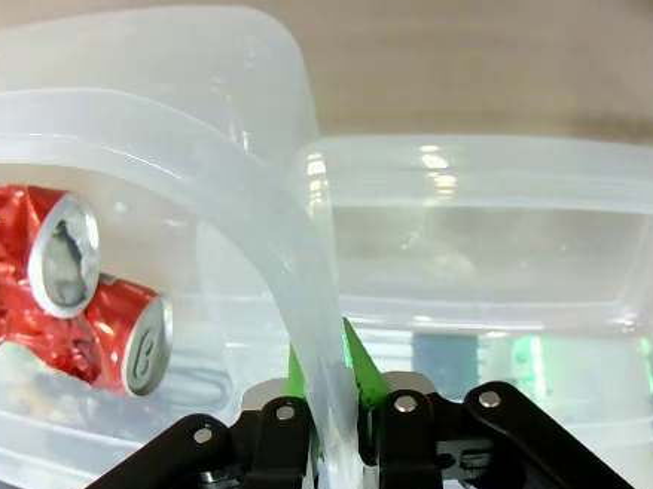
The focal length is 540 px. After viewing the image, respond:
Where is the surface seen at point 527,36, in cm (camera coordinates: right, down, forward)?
(11.3, -11.6, 27.2)

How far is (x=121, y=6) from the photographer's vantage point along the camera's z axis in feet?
0.952

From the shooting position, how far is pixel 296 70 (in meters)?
0.300

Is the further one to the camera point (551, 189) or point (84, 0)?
point (84, 0)

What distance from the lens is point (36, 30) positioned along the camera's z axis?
0.988 feet

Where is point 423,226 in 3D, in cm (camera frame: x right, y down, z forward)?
(6.6, -1.2, 36.2)

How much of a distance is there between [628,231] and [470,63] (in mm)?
170

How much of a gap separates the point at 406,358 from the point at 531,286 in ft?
0.374

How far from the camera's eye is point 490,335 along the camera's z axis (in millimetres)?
421

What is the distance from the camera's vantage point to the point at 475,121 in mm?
311

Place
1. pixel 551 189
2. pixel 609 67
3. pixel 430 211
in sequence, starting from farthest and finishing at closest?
pixel 430 211, pixel 609 67, pixel 551 189

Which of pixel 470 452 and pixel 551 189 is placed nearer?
pixel 470 452

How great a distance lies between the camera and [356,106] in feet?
1.034

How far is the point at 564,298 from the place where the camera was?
1.266 feet

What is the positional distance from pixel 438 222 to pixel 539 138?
8.9cm

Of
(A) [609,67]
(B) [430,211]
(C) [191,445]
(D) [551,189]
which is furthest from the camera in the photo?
(B) [430,211]

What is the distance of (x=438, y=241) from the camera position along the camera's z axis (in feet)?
1.211

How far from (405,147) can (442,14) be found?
7.9 cm

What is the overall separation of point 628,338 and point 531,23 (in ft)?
0.922

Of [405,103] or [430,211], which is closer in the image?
[405,103]

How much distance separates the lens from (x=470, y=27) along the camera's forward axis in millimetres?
275

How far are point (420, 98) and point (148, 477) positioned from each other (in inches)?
10.51

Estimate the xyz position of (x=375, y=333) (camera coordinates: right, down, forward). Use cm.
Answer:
(4.0, 7.2, 43.1)
